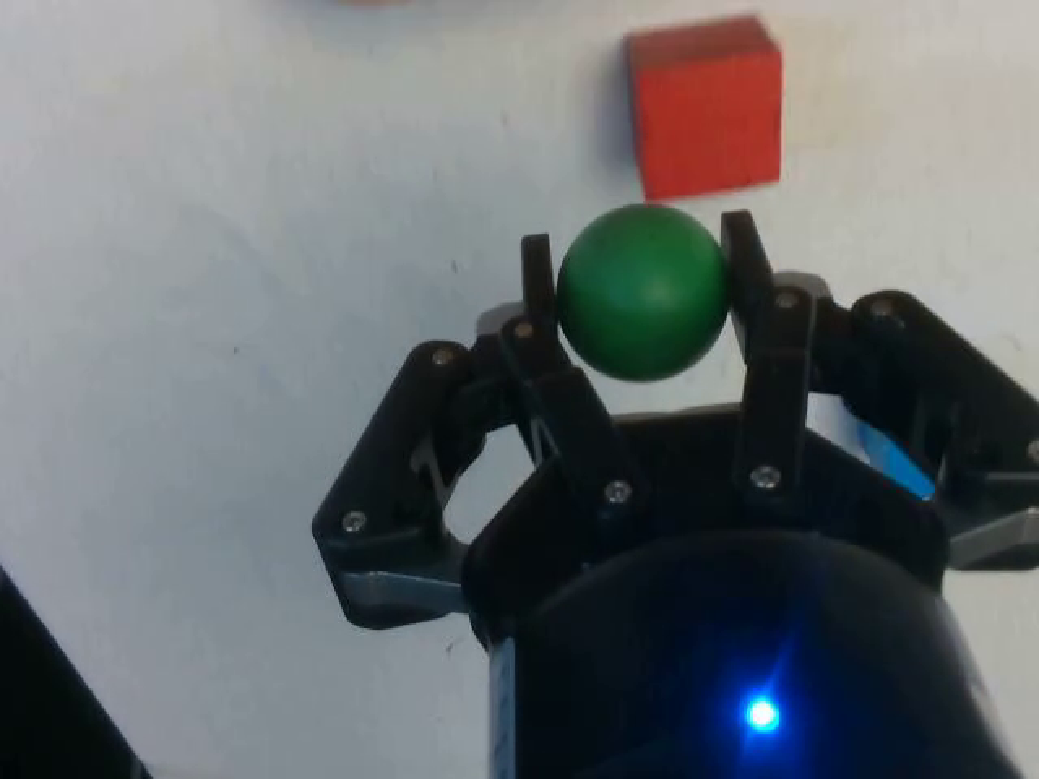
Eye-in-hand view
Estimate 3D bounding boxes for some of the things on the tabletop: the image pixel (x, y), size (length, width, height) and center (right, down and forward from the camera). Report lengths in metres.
- orange object: [708, 98]; [0.050, 0.049, 0.049]; [0.067, -0.107, 0.372] m

